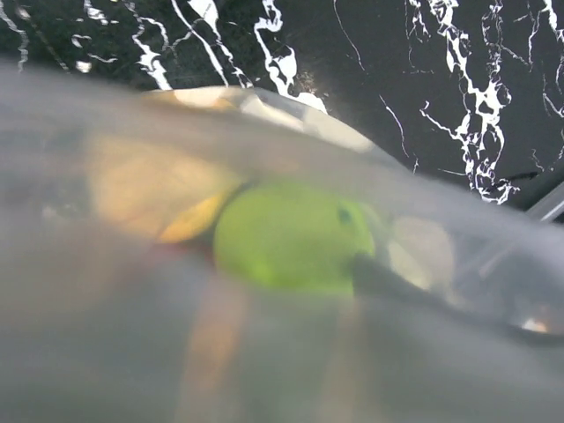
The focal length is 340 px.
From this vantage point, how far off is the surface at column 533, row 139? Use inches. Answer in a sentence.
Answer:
Along the camera's viewing axis, the surface at column 533, row 139 is 12.4 in out.
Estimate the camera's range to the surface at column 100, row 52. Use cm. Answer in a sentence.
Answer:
The range from the camera to the surface at column 100, row 52 is 19.7 cm.
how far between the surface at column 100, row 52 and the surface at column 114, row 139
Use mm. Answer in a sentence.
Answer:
The surface at column 100, row 52 and the surface at column 114, row 139 sit about 50 mm from each other.
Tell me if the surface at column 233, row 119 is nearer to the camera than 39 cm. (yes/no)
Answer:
Yes.
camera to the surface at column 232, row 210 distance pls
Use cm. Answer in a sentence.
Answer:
The range from the camera to the surface at column 232, row 210 is 23.2 cm.
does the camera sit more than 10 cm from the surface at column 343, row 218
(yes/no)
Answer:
Yes.
